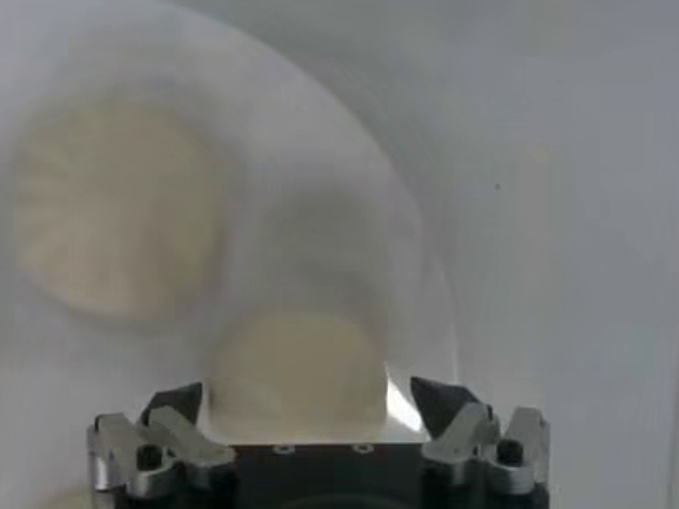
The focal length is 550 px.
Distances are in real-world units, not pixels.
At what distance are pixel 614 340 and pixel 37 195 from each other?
31.1cm

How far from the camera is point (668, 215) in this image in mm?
344

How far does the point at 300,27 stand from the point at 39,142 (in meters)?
0.124

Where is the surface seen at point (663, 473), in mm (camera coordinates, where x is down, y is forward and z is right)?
(134, 350, 197)

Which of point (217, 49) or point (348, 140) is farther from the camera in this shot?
point (348, 140)

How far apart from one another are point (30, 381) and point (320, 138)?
0.494ft

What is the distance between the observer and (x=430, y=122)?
27.7 centimetres

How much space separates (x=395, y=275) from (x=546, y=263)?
107 mm

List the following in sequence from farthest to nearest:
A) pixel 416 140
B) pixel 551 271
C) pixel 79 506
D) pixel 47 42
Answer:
1. pixel 551 271
2. pixel 416 140
3. pixel 79 506
4. pixel 47 42

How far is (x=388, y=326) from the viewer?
252 mm

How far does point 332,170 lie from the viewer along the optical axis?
23.2 centimetres

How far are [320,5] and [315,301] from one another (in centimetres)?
13.5

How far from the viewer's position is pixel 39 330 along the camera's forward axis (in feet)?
0.663

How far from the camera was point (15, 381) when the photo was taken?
0.652ft

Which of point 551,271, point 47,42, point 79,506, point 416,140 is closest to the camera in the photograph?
point 47,42

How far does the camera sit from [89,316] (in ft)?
0.688

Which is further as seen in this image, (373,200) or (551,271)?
(551,271)

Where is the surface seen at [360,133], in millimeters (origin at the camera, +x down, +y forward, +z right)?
(-50, 230, 8)

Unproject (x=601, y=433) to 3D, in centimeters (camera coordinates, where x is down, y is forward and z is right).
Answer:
(10.3, 32.8, 15.0)

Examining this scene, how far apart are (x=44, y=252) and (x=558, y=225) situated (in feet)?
0.845

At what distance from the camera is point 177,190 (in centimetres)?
22.1

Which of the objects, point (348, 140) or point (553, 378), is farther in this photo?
point (553, 378)

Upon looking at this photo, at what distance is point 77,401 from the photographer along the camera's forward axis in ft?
0.683
